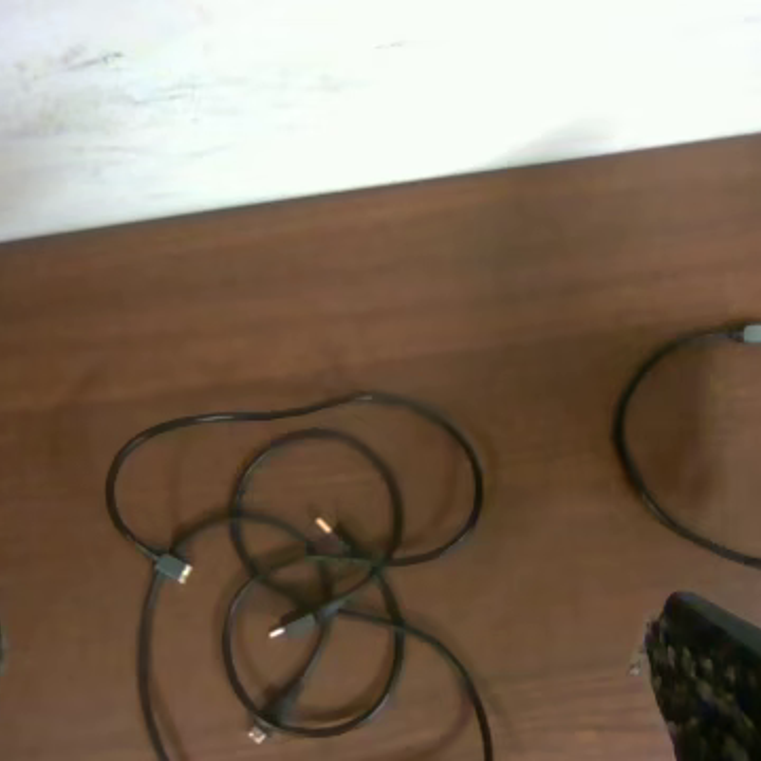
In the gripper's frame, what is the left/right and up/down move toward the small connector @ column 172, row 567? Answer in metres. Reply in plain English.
The sideways and vertical offset from the gripper's axis to the small connector @ column 172, row 567 is 0.118 m to the left and 0.256 m down.
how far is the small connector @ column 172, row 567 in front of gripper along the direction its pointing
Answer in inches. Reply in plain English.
In the gripper's forward direction, the gap from the tips to the small connector @ column 172, row 567 measures 11.9 in.
